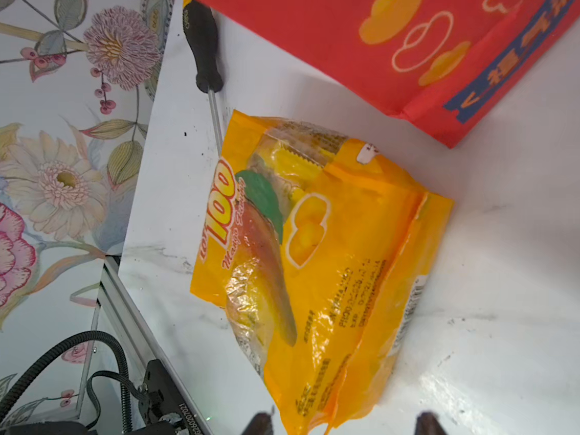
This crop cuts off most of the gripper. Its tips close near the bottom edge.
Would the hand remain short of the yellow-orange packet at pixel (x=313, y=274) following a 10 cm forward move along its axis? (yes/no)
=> No.
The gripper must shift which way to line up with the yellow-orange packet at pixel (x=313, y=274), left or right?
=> Left.
